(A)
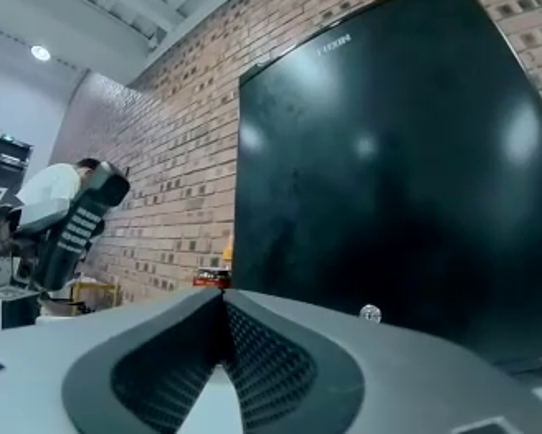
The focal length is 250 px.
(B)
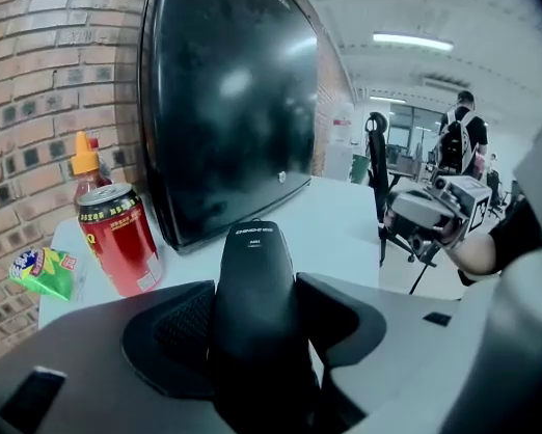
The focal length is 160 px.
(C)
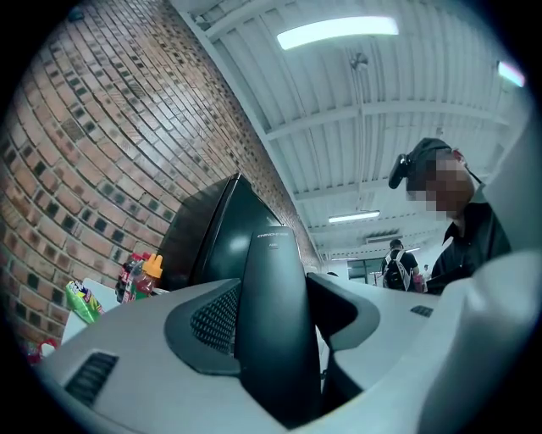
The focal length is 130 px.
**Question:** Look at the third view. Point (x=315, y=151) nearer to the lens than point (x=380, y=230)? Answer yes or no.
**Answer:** yes

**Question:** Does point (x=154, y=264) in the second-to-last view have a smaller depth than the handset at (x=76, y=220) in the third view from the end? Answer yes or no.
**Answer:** yes

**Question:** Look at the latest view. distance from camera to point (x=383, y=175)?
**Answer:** about 202.8 centimeters

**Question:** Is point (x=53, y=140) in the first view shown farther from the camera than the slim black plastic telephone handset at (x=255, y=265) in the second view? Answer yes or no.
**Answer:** yes

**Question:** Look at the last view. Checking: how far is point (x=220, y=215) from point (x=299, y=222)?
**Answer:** about 272.3 centimeters

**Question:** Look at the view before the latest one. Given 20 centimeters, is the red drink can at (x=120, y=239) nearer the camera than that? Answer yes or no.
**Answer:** yes

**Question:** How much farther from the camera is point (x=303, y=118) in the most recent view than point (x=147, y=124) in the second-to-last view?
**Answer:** 140.8 centimeters

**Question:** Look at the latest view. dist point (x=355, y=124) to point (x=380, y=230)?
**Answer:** about 362.0 centimeters

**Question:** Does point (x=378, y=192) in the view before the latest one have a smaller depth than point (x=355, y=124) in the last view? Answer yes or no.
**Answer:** yes

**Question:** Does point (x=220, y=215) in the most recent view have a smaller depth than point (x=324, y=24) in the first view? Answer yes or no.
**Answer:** yes

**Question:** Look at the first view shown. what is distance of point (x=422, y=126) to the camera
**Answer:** about 23.7 centimeters

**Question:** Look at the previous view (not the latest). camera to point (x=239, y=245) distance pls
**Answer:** about 11.0 centimeters

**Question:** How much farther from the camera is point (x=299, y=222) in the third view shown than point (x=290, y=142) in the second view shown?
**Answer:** 263.0 centimeters

